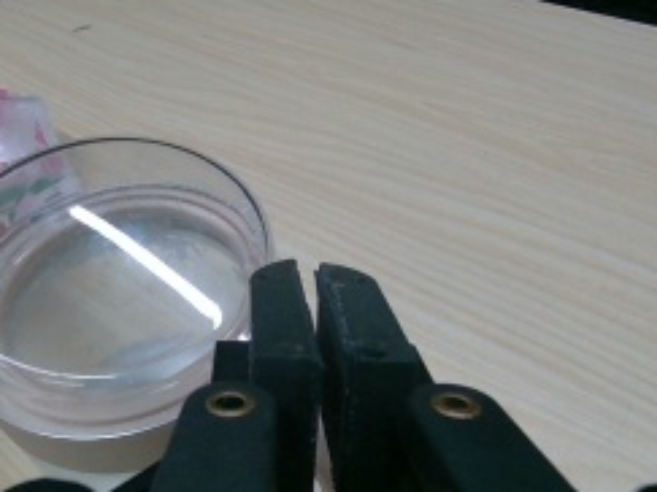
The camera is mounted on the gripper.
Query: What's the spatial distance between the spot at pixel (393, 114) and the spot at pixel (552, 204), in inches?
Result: About 4.2 inches.
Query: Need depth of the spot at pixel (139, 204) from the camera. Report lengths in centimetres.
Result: About 16.0 centimetres.
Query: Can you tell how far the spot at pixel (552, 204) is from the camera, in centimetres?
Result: About 30.3 centimetres.
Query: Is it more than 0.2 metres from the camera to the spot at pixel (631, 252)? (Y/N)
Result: Y.
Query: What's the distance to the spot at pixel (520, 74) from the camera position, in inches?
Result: About 15.4 inches.
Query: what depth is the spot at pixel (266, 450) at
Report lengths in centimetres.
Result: About 6.0 centimetres.
